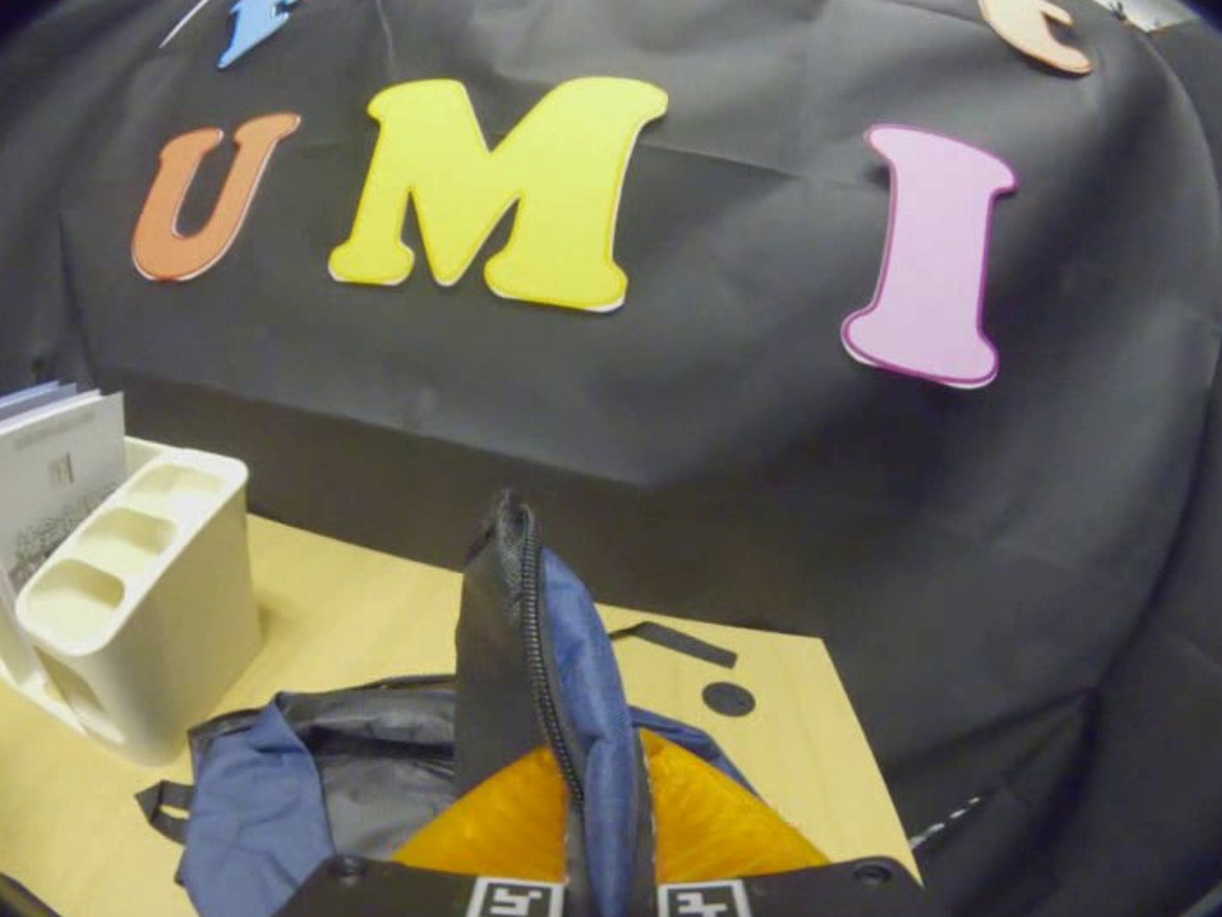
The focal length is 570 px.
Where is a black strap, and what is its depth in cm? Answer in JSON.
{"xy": [648, 629], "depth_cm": 62.2}
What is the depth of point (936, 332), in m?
0.440
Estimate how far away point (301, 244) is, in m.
0.532
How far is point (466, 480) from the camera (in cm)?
60.5
